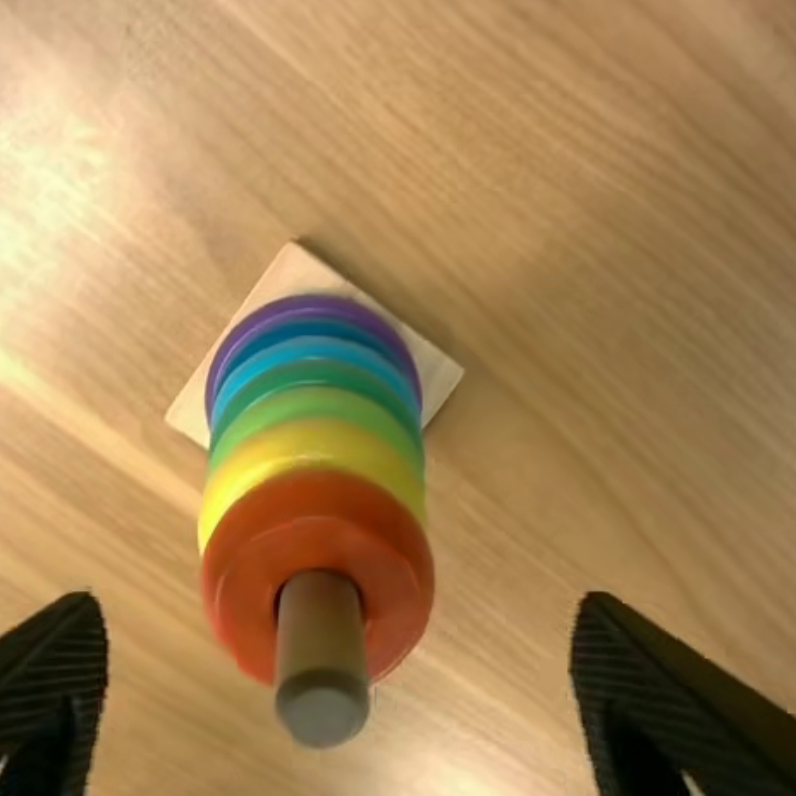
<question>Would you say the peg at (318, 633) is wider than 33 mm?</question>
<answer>No</answer>
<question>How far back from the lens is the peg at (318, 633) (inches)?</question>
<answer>4.0</answer>
